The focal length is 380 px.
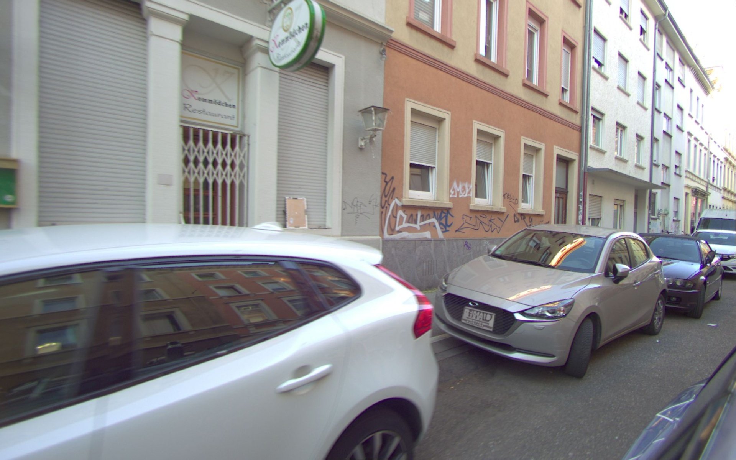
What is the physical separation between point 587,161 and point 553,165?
2.55 m

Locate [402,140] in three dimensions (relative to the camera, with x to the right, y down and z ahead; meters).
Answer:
(0.74, -1.54, 7.18)

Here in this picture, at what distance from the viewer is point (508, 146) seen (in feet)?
31.7

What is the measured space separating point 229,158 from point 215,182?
3.35ft

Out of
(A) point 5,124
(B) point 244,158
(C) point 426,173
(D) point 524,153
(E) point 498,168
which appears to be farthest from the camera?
(D) point 524,153

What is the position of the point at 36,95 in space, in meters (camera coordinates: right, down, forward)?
(-3.28, -1.26, 3.82)

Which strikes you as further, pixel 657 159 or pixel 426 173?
pixel 657 159

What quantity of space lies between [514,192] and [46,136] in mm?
9413

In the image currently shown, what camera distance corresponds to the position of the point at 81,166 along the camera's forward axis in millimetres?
4191

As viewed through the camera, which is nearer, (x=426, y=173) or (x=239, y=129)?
(x=239, y=129)

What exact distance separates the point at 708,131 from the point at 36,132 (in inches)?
1489

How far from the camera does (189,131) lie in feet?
18.8

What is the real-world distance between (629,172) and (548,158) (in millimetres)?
5054

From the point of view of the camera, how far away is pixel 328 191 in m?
6.29

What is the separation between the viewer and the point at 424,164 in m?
8.54

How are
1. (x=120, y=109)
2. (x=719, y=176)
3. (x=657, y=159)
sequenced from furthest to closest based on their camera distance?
(x=719, y=176) → (x=657, y=159) → (x=120, y=109)

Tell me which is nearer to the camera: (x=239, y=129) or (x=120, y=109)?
(x=120, y=109)

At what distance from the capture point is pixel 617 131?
54.6 feet

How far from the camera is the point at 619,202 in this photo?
52.6 ft

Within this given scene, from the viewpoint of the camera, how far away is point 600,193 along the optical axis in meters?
14.1

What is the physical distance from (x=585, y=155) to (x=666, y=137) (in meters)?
11.6

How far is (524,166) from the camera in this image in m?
10.2

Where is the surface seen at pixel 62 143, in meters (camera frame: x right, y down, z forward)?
(-3.23, -0.85, 4.09)
